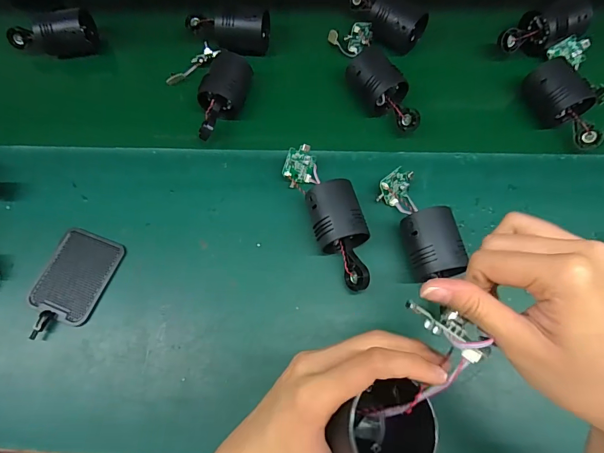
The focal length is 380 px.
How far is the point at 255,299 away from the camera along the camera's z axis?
1.338 ft

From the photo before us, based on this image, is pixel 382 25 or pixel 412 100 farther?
pixel 412 100

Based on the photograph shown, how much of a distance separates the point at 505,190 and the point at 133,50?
3.094 feet

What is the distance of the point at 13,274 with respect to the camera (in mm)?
436

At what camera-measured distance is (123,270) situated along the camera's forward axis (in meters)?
0.429

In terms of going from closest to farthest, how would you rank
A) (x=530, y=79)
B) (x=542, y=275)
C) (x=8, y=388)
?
(x=542, y=275) → (x=8, y=388) → (x=530, y=79)

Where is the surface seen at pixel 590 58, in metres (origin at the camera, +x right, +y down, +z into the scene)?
(0.470, -0.273, 0.613)

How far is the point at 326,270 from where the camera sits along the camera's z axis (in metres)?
0.423

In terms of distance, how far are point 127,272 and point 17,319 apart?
0.407 ft

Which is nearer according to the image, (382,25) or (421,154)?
(421,154)

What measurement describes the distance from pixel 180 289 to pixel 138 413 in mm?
127

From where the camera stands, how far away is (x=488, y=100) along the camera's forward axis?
1.863 feet

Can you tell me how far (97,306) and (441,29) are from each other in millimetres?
973

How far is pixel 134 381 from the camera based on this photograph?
0.386 meters

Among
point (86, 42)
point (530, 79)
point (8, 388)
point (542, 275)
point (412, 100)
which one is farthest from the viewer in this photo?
point (412, 100)

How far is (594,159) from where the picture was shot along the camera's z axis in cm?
45.1

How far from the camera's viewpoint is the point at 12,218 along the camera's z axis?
0.461m

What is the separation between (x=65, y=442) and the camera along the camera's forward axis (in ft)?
1.205

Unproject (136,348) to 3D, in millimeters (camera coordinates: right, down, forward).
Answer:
(-175, 129, 398)

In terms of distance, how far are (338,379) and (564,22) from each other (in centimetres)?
55.9

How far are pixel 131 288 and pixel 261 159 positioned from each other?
21.4 centimetres

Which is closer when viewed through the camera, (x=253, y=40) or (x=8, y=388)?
(x=8, y=388)

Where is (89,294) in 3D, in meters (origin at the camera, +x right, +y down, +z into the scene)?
(-0.237, 0.076, 0.419)
